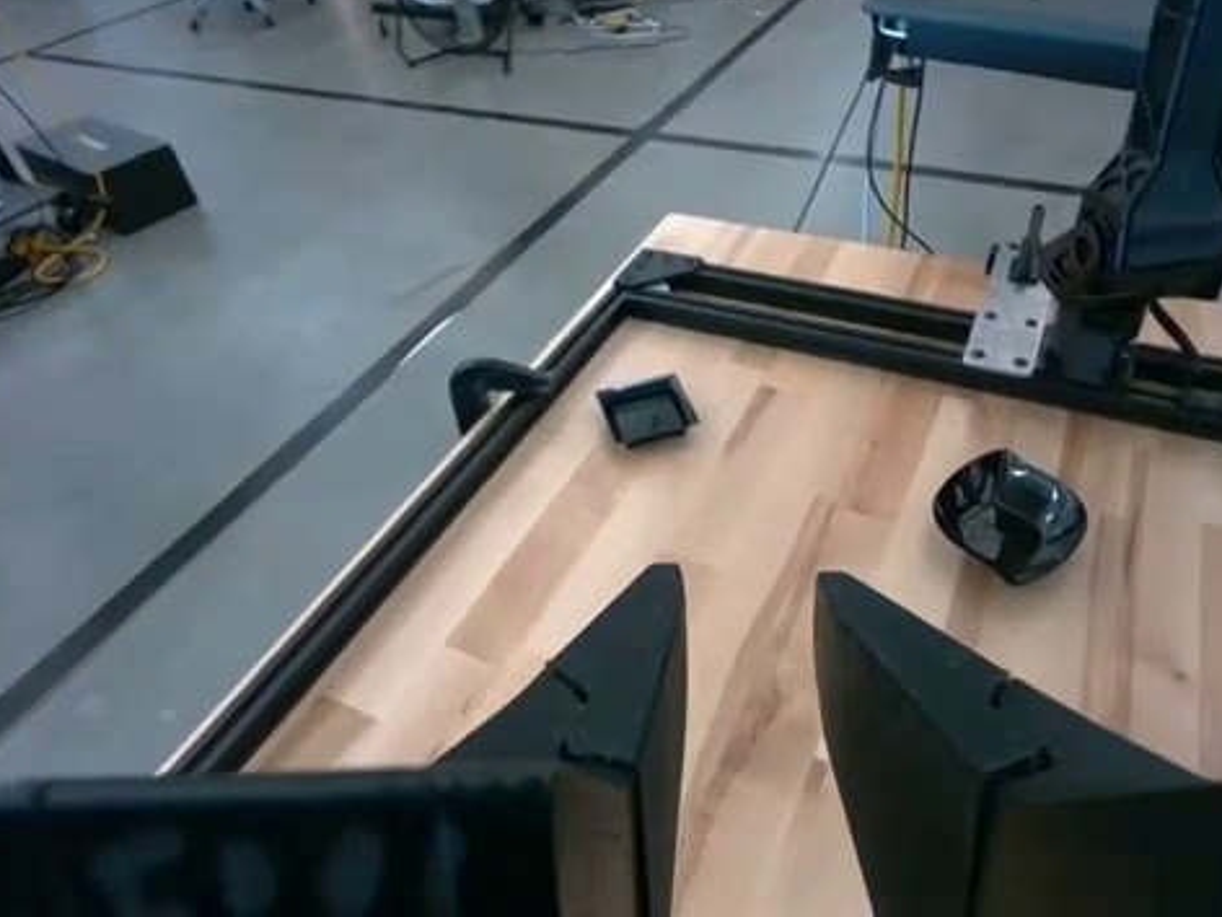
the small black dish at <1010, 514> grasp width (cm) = 8.2
